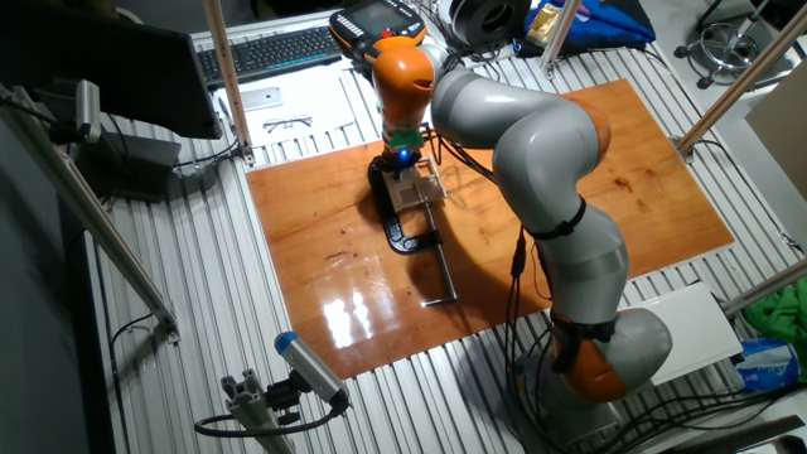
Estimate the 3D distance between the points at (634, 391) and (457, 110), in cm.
56.8
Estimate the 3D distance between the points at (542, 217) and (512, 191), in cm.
6.4
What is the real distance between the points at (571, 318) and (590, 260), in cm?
10.6
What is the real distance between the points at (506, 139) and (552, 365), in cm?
40.1
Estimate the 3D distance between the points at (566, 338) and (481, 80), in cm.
47.5
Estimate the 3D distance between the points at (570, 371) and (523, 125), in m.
0.417
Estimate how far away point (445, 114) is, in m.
1.039
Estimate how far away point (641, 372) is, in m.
0.954
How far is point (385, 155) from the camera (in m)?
1.419
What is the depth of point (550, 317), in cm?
100.7
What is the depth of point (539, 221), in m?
0.915
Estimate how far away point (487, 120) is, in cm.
100.2
